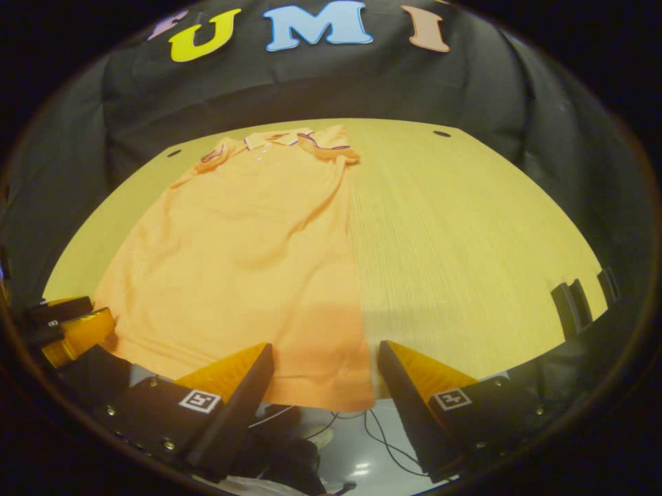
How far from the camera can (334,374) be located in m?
0.133

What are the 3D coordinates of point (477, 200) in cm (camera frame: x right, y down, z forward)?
(22.2, -8.4, 27.1)

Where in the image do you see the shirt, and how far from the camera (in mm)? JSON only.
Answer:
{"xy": [249, 248], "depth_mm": 216}

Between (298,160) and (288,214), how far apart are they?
0.571ft

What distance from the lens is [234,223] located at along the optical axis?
0.244 meters

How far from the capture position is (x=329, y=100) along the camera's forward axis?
57.4cm

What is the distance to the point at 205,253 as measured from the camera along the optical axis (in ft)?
0.695

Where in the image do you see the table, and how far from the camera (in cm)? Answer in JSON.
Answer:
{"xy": [469, 234], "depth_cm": 22.4}

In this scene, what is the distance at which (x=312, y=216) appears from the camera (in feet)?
0.818

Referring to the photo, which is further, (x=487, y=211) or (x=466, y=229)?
(x=487, y=211)

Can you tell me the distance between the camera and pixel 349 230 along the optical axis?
23.4 cm

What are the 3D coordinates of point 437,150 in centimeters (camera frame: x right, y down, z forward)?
(23.8, -24.8, 40.3)

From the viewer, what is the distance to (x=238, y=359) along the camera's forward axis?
11.0cm

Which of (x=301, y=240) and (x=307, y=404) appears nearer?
(x=307, y=404)

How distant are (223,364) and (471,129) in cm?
92.7

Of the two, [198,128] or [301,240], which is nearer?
[301,240]

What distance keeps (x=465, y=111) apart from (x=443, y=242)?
72.5 centimetres

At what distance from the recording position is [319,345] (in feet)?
0.488

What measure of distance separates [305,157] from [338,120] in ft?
1.161
